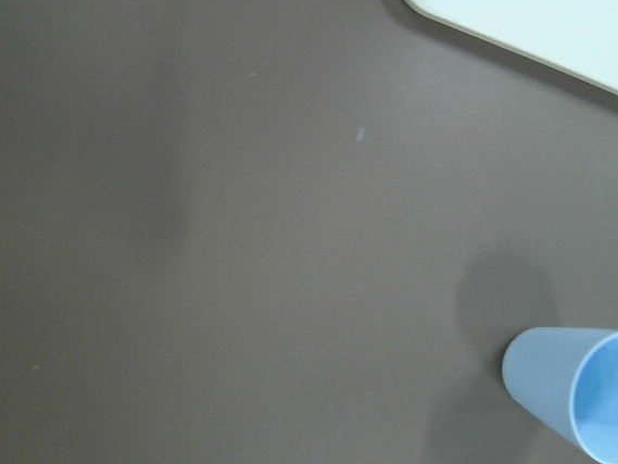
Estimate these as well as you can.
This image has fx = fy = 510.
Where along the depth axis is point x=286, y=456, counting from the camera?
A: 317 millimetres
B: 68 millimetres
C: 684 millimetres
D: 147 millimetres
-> A
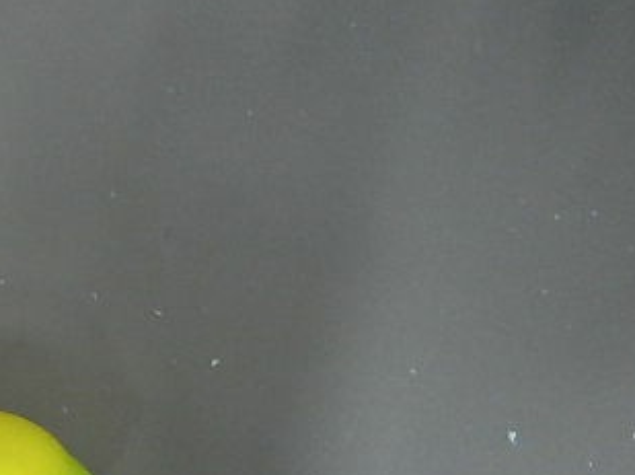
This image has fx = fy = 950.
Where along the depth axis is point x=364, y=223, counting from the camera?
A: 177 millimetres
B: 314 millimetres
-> B
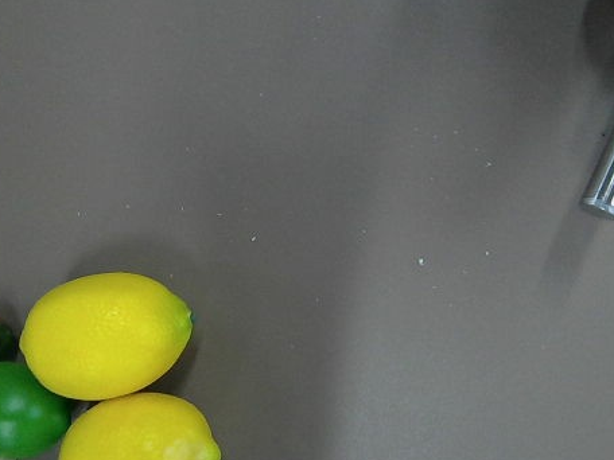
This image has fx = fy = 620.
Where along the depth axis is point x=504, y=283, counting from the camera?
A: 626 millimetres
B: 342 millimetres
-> B
